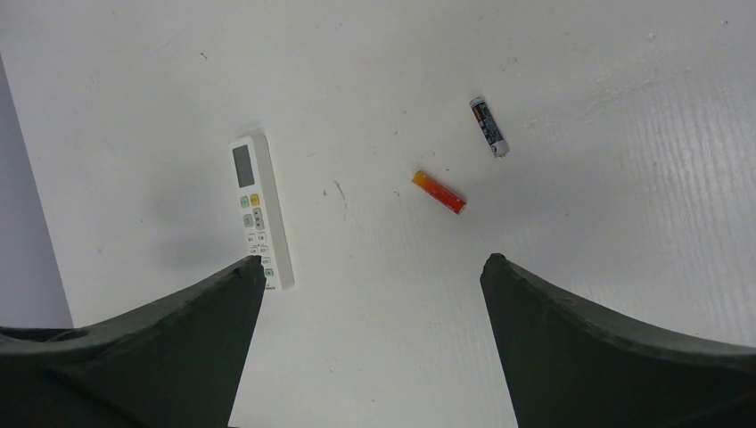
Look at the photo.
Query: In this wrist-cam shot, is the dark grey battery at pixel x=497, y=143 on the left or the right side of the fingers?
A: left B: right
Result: B
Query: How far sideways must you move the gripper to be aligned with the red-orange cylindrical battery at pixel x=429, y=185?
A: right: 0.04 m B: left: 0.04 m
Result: A
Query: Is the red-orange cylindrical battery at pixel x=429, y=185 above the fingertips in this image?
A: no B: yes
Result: B
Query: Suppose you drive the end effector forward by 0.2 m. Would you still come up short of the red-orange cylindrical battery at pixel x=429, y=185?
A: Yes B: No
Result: B
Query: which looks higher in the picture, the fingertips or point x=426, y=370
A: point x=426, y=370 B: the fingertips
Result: B
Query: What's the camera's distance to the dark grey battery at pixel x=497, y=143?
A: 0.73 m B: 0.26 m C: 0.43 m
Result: B
